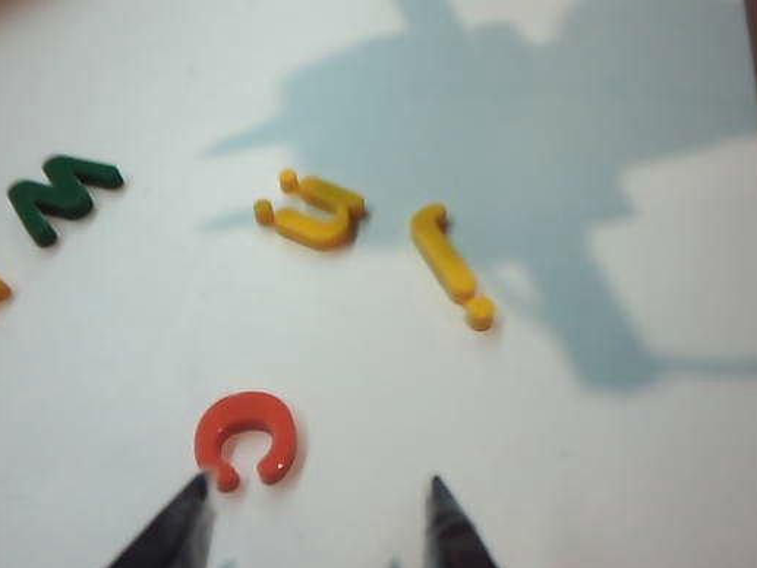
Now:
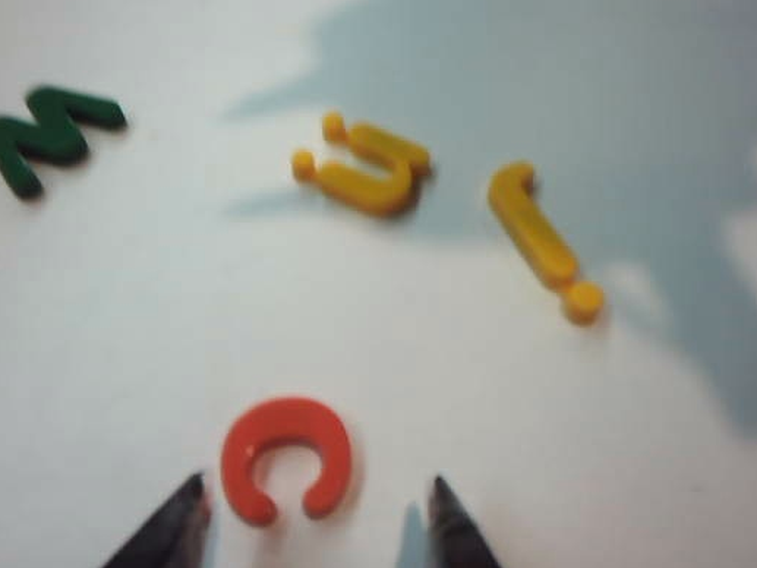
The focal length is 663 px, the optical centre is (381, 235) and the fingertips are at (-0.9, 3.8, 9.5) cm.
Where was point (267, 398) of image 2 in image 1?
[232, 393]
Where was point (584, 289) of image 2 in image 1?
[482, 302]
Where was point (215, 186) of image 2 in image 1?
[194, 230]
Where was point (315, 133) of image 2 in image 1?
[274, 186]
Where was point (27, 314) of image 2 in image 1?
[45, 335]
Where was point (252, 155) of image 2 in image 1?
[223, 205]
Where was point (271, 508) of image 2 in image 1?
[235, 477]
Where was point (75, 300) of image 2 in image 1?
[83, 324]
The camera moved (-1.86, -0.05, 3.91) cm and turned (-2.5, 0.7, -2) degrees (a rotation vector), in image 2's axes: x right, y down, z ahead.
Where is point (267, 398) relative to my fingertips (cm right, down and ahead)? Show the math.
Match in image 1: (232, 393)
Lens distortion: small
Without the rotation = (232, 393) rotated by (2.5, -0.7, 2) degrees = (220, 358)
Shift in x = 220 - 267 = -47 px
Pixels from centre = 220 - 381 = -161 px
Depth = (focal length * move right - pixels from centre * move ahead) / shift = (663 * (-1.86) - (-161) * 3.91) / (-47) = (-1233.18 - (-629.51)) / (-47) = -603.67 / (-47) = 12.8 cm
Right of the camera = (x - centre x) * depth / focal length = (267 - 381) * 12.8 / 663 = -2.2 cm
Down from the camera = (y - centre y) * depth / focal length = (398 - 235) * 12.8 / 663 = 3.1 cm
Offset = (right, down, depth) - fingertips = (-2.2, 3.1, 12.8) - (-0.9, 3.8, 9.5) = (-1.3, -0.7, 3.3) cm
Would closing now pinch that exact spot? no
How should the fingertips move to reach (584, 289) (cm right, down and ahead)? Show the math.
Match in image 1: (482, 302)
Lens distortion: small
Without the rotation = (482, 302) rotated by (2.5, -0.7, 2) degrees = (472, 276)
Shift in x = 472 - 584 = -112 px
Pixels from centre = 472 - 381 = 91 px
Depth = (focal length * move right - pixels from centre * move ahead) / shift = (663 * (-1.86) - 91 * 3.91) / (-112) = (-1233.18 - 355.81) / (-112) = -1588.99 / (-112) = 14.2 cm
Right of the camera = (x - centre x) * depth / focal length = (584 - 381) * 14.2 / 663 = 4.3 cm
Down from the camera = (y - centre y) * depth / focal length = (289 - 235) * 14.2 / 663 = 1.2 cm
Offset = (right, down, depth) - fingertips = (4.3, 1.2, 14.2) - (-0.9, 3.8, 9.5) = (5.2, -2.6, 4.7) cm
Would closing now pinch that exact spot? no
